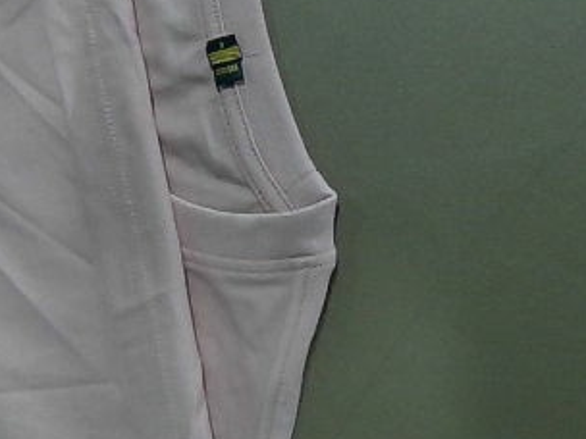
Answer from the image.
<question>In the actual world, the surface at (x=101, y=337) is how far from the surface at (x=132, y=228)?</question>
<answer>4.2 centimeters.</answer>
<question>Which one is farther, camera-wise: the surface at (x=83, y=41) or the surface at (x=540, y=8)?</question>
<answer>The surface at (x=83, y=41).</answer>
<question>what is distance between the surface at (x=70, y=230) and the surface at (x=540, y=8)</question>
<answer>19.0 centimeters.</answer>
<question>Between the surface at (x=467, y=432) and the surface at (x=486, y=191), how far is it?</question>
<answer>7.9 centimeters.</answer>
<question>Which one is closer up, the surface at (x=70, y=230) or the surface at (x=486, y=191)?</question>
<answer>The surface at (x=486, y=191).</answer>
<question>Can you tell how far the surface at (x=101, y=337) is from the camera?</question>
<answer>33.9 centimeters.</answer>
